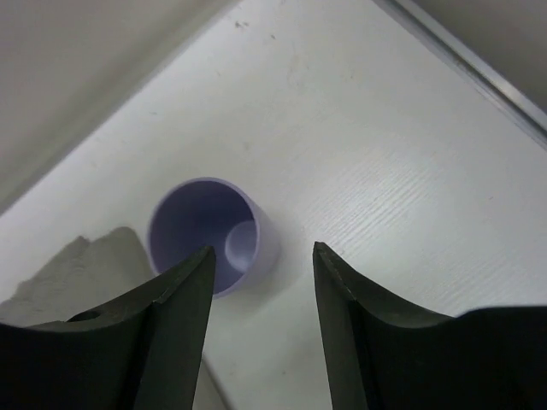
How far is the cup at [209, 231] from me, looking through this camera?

Depth: 29.4 cm.

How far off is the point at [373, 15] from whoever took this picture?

Estimated at 32.8 cm.

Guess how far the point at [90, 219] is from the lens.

I'd say 35.8 cm.

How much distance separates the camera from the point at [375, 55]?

About 31.9 cm.

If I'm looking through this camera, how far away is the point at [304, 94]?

Its depth is about 32.8 cm.

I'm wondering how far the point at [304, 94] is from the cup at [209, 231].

Close to 16.0 cm.

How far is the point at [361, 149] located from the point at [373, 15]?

Looks like 13.8 cm.

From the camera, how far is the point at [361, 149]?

Estimated at 30.6 cm.

